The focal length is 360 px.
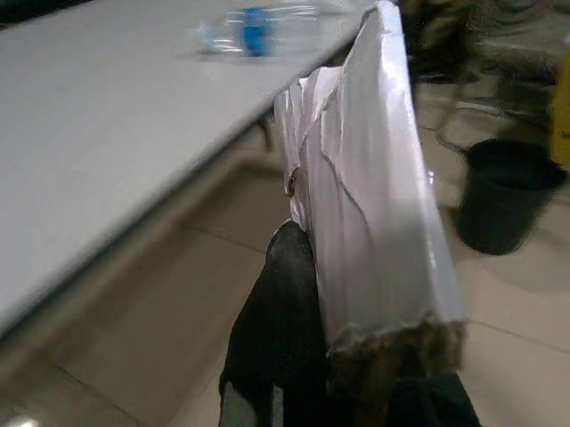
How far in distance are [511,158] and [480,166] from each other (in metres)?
0.082

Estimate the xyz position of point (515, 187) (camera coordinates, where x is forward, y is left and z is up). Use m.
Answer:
(1.061, -0.670, 0.079)

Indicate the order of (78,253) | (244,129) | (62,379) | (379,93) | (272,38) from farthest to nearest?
1. (62,379)
2. (272,38)
3. (244,129)
4. (78,253)
5. (379,93)

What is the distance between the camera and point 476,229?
3.248 ft

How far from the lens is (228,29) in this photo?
43.4cm

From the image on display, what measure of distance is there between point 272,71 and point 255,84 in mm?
31

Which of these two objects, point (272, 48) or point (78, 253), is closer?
point (78, 253)

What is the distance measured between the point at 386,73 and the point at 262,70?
1.174ft

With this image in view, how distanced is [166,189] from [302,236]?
0.664ft

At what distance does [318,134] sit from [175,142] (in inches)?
9.78

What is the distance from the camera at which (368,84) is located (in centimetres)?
6.4

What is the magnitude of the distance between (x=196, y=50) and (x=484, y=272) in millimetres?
927

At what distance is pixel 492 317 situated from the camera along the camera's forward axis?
2.951 ft

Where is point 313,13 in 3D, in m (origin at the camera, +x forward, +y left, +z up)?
(0.513, -0.035, 0.286)

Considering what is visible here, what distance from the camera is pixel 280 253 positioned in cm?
7.4

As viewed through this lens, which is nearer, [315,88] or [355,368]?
[355,368]

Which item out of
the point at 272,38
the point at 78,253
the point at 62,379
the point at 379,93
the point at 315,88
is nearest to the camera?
the point at 379,93

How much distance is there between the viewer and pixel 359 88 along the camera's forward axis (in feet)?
0.218

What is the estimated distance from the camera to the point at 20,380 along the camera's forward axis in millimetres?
908

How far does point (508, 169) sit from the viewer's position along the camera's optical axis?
1045mm

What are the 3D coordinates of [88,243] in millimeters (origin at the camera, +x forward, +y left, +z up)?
(229, 128, -19)

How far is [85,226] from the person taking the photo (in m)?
0.241
